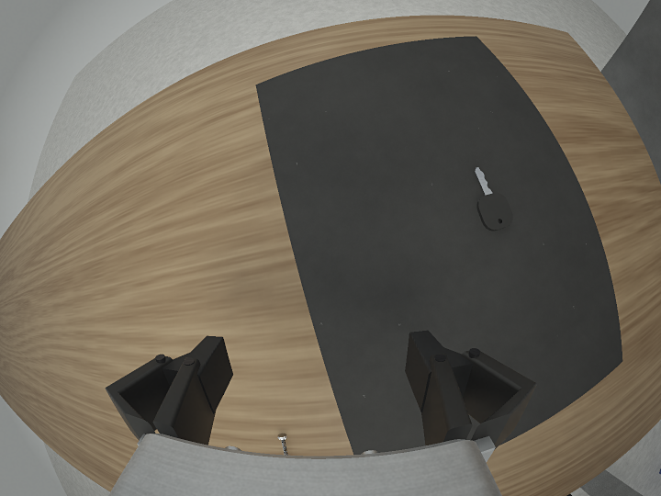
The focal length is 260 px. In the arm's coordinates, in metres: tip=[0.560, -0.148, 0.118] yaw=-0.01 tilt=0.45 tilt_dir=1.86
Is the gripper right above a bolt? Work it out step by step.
Bolt: at (284, 445)
Spot straight below the gripper: (334, 339)
Offset right in the picture ≈ -0.042 m
Offset up in the picture ≈ -0.086 m
Picture right, in the arm's axes = (cos(yaw), sin(yaw)) = (cos(-0.01), sin(-0.01)) = (1.000, -0.010)
Picture up, in the arm's axes = (-sin(yaw), cos(yaw)) = (0.010, 1.000)
Move = offset right · picture right + offset up · picture up = -0.042 · (1.000, -0.010) + (-0.086) · (0.010, 1.000) = (-0.043, -0.086) m
New position = tip + move = (0.560, -0.148) + (-0.043, -0.086) = (0.517, -0.234) m
Distance to move = √((-0.043)² + (-0.086)²) = 0.096 m
Lined up (within 0.02 m)? 0.096 ≥ 0.02, so no
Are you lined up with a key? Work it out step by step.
Key: at (492, 206)
Spot straight below the gripper: (334, 339)
Offset right in the picture ≈ 0.123 m
Offset up in the picture ≈ 0.086 m
Picture right, in the arm's axes = (cos(yaw), sin(yaw)) = (cos(-0.01), sin(-0.01)) = (1.000, -0.010)
Picture up, in the arm's axes = (-sin(yaw), cos(yaw)) = (0.010, 1.000)
Move = offset right · picture right + offset up · picture up = 0.123 · (1.000, -0.010) + 0.086 · (0.010, 1.000) = (0.124, 0.085) m
New position = tip + move = (0.560, -0.148) + (0.124, 0.085) = (0.684, -0.063) m
Distance to move = √(0.124² + 0.085²) = 0.150 m
Lined up (within 0.02 m)? 0.150 ≥ 0.02, so no
